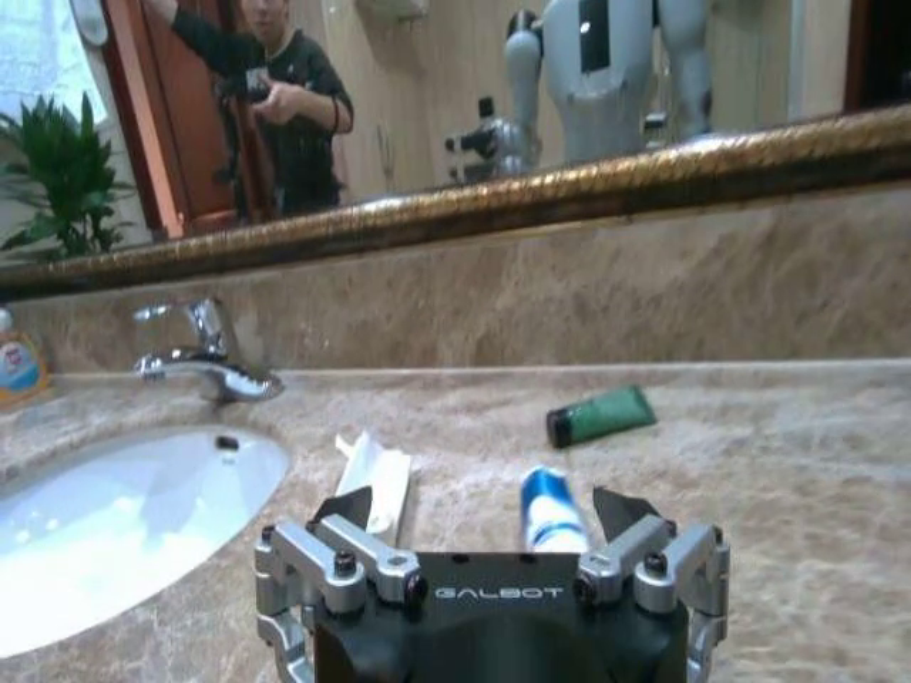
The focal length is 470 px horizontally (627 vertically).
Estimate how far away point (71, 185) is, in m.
1.119
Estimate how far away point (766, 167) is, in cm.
44.1
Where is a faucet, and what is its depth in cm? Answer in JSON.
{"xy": [207, 357], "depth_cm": 62.7}
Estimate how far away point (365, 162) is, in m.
2.422
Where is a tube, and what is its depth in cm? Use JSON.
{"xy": [550, 510], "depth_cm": 29.3}
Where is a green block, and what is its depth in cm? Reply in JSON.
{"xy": [599, 416], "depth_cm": 42.3}
